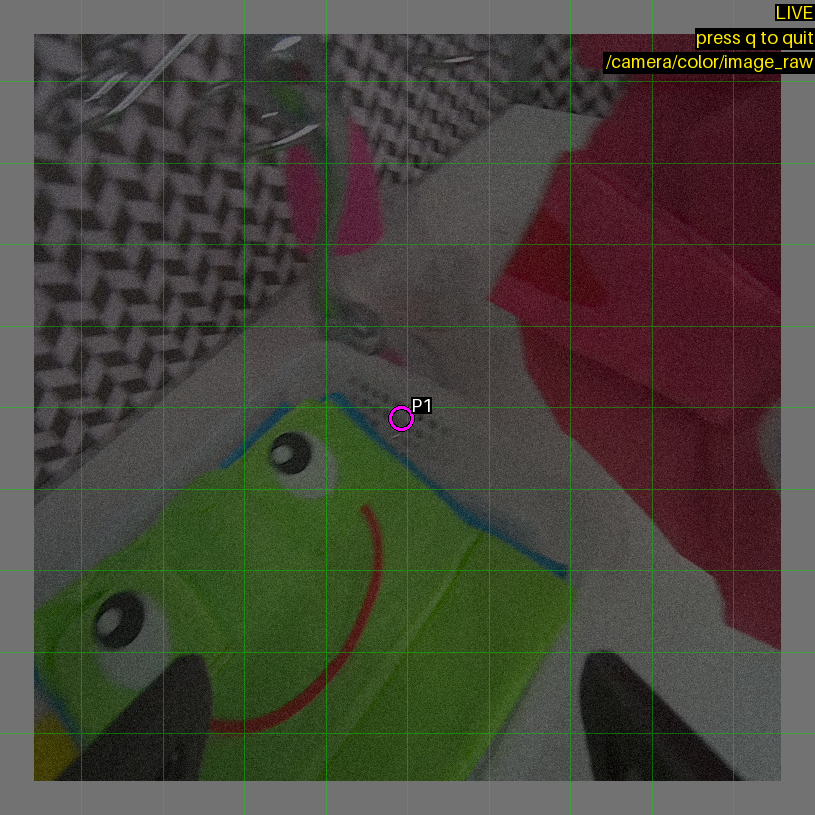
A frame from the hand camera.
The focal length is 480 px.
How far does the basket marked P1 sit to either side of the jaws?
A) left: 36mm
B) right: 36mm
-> B
